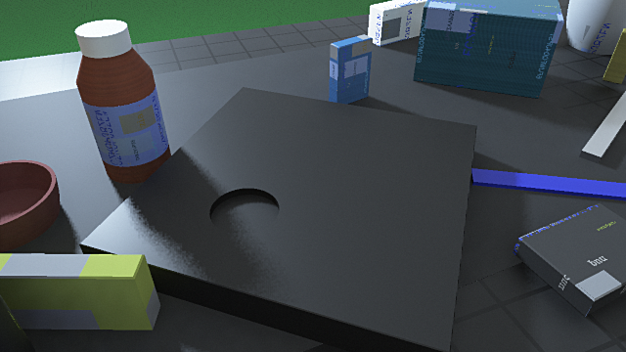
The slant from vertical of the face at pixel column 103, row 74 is 28 deg.
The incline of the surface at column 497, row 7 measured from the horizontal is 0 deg.
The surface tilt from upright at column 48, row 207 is 10 deg.
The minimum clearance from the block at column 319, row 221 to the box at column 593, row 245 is 3.1 cm.
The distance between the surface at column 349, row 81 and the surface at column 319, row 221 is 18.2 cm.
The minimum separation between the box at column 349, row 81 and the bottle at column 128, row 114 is 14.9 cm.
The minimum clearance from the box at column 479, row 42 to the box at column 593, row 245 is 16.6 cm.
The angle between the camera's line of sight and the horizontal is 37 deg.
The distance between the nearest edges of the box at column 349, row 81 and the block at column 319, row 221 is 2.8 cm.
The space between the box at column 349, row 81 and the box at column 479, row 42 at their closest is 5.9 cm.
